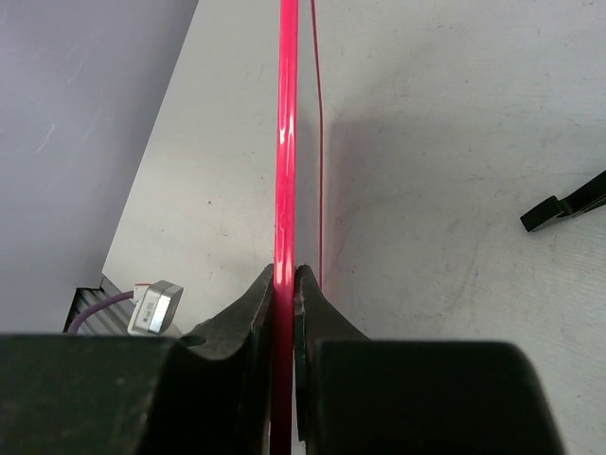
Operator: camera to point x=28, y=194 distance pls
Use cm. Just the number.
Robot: 62.9
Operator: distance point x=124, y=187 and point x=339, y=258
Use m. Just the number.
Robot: 0.544
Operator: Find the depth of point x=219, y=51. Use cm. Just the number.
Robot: 62.0
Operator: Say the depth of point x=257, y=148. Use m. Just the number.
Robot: 0.510
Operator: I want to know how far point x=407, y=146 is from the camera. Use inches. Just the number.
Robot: 14.6
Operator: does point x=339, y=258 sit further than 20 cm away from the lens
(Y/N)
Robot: Y
